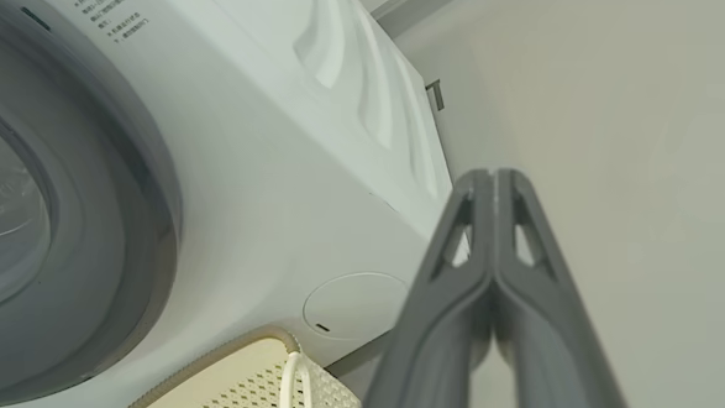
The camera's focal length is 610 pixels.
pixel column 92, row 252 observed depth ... 52.4cm.
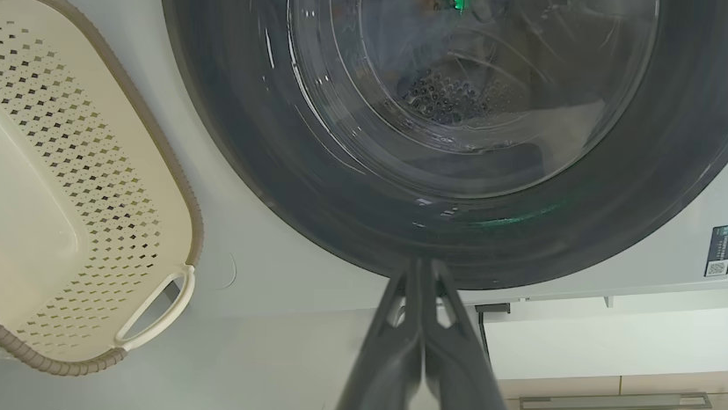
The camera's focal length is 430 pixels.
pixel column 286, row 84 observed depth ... 37.5cm.
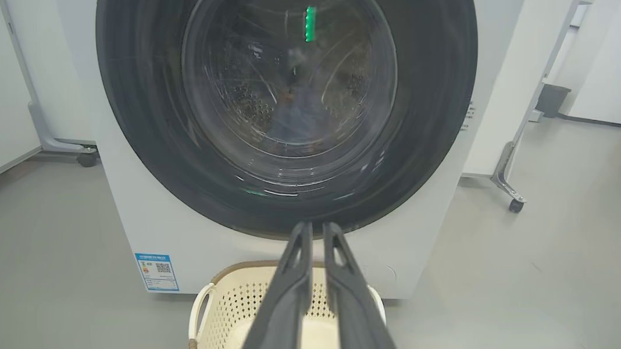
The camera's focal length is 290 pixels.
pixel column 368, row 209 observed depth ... 42.2cm.
